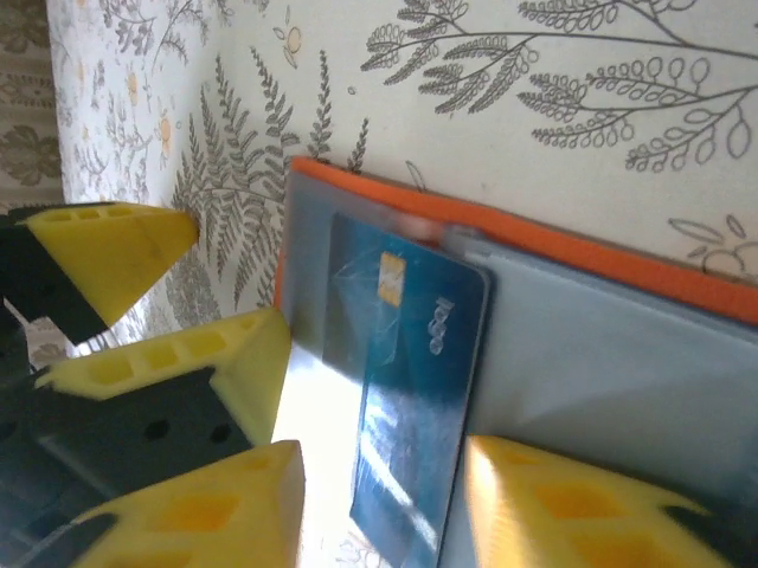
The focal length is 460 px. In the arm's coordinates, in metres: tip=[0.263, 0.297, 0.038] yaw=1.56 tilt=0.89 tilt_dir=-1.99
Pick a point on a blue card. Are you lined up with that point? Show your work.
Blue card: at (406, 307)
Where the gripper would land if it went straight down: (448, 432)
Gap right in the picture ≈ -0.012 m
Gap up in the picture ≈ 0.027 m
Picture right, in the arm's axes = (cos(yaw), sin(yaw)) = (cos(1.56), sin(1.56)) = (0.011, 1.000)
Picture up, in the arm's axes = (-sin(yaw), cos(yaw)) = (-1.000, 0.011)
Move = gap right × picture right + gap up × picture up = -0.012 × (0.011, 1.000) + 0.027 × (-1.000, 0.011) = (-0.027, -0.012) m
Target = tip + move = (0.263, 0.297) + (-0.027, -0.012) = (0.236, 0.285) m
Distance to move = √((-0.027)² + (-0.012)²) = 0.030 m
Lined up (within 0.02 m)? 0.030 ≥ 0.02, so no
